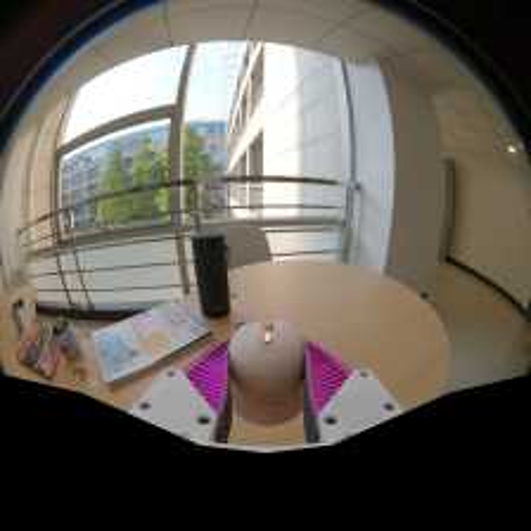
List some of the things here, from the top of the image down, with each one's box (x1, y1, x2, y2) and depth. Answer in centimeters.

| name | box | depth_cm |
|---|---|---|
| white chair | [220, 225, 273, 268] | 124.7 |
| black bottle | [192, 232, 230, 318] | 45.7 |
| magazine | [92, 301, 211, 386] | 35.6 |

